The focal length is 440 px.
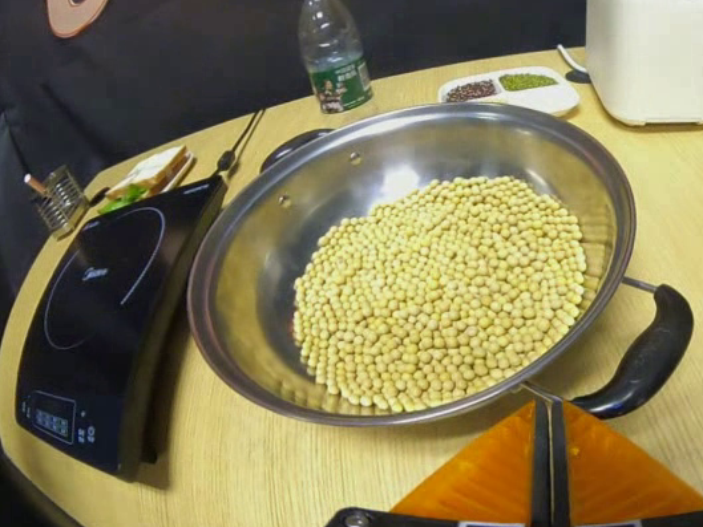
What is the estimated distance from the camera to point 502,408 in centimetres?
18.8

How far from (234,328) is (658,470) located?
217mm

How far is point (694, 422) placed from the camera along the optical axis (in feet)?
0.449

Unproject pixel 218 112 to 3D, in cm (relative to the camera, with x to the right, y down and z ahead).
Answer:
(-28.7, -30.6, 76.6)

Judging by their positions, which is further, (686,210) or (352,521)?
(686,210)

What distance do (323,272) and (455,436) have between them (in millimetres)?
144

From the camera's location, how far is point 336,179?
0.319 m

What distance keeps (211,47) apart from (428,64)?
1.354ft

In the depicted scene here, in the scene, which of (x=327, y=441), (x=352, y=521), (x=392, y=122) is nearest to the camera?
(x=352, y=521)

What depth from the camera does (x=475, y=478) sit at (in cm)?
9.7

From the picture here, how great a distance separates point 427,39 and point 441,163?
492 mm

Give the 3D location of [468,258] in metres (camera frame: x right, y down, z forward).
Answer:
(0.070, -0.003, 0.247)

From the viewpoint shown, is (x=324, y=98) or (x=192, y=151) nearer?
(x=324, y=98)

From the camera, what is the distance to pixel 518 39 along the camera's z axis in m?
0.614

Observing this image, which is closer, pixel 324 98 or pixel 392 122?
pixel 392 122

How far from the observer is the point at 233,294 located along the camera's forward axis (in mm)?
264

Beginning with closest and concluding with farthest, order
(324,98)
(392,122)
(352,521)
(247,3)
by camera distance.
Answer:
(352,521), (392,122), (324,98), (247,3)

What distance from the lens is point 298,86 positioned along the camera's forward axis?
2.387 ft

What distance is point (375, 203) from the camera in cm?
31.7

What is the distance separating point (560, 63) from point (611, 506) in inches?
24.94

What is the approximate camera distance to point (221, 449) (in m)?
0.231

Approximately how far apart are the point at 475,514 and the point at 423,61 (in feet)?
2.498

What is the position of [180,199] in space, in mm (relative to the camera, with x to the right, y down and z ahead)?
(-176, -62, 396)
